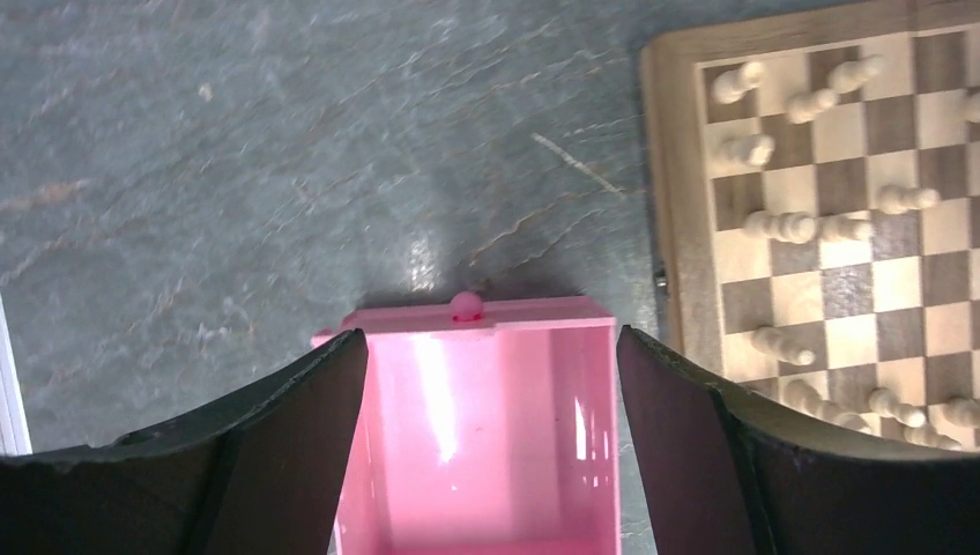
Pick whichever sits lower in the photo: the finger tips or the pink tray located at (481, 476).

The pink tray located at (481, 476) is lower in the photo.

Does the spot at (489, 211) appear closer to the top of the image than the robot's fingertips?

Yes.

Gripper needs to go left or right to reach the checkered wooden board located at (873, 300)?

Going by the photo, right.

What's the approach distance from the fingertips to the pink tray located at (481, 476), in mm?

Roughly 27 mm.

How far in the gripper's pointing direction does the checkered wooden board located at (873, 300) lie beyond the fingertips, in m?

About 0.095 m.

